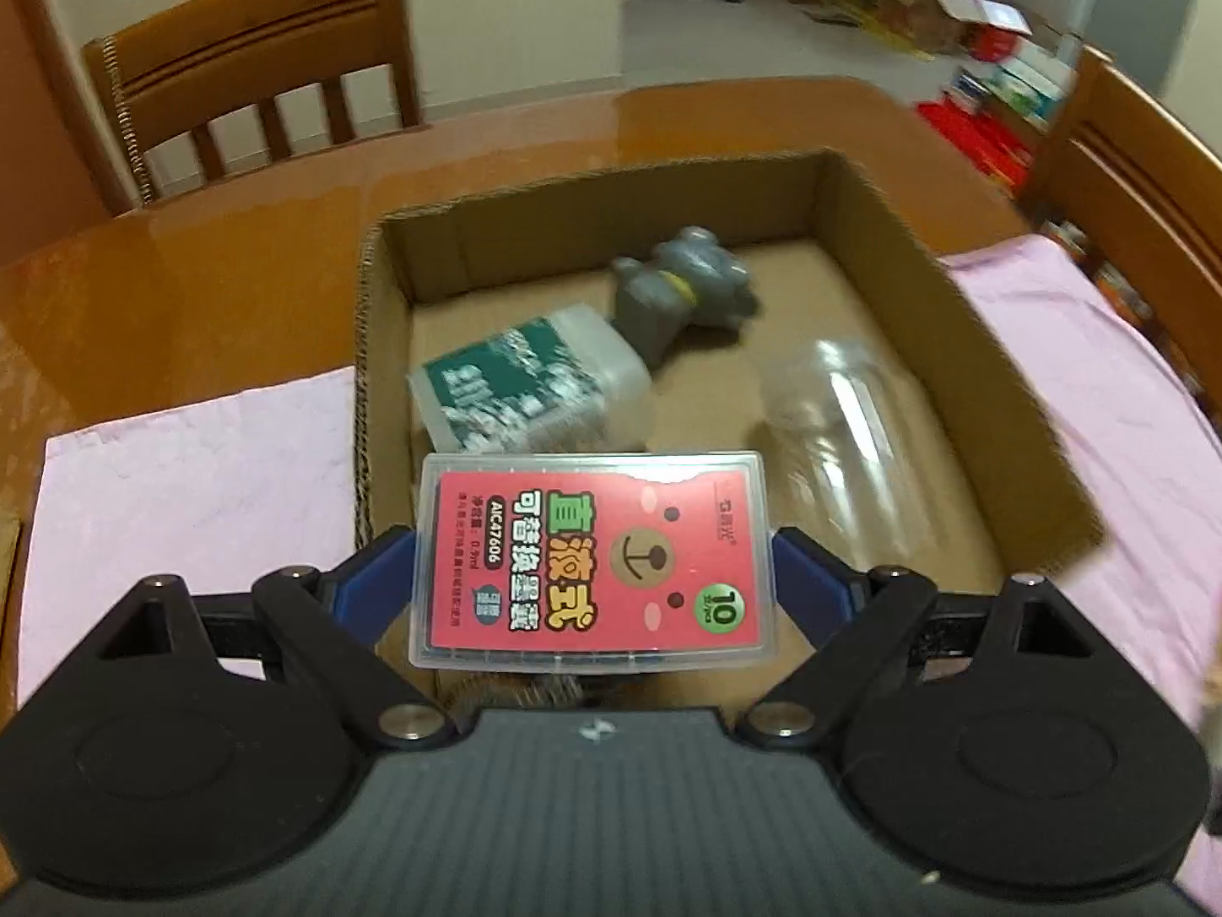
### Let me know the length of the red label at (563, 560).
Approximately 7.2cm

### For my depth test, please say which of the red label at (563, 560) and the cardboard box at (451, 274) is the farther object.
The cardboard box

